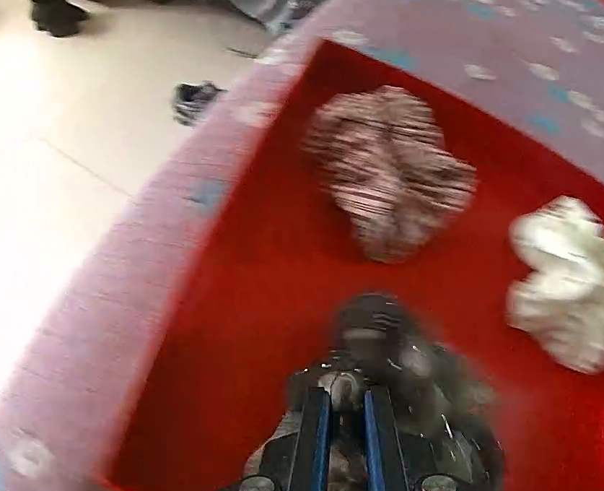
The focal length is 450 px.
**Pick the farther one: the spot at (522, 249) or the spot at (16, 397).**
The spot at (522, 249).

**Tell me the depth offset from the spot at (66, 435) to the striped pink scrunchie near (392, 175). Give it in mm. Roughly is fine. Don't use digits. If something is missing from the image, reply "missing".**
Forty-one millimetres.

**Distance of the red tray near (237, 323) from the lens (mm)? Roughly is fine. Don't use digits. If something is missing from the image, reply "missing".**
One hundred eighty-six millimetres.

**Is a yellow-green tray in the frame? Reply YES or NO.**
NO.

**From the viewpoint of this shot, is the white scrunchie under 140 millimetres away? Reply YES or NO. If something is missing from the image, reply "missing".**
NO.

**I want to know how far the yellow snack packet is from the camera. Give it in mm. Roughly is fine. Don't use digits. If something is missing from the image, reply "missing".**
missing

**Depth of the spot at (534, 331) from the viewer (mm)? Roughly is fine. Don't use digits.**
Two hundred three millimetres.

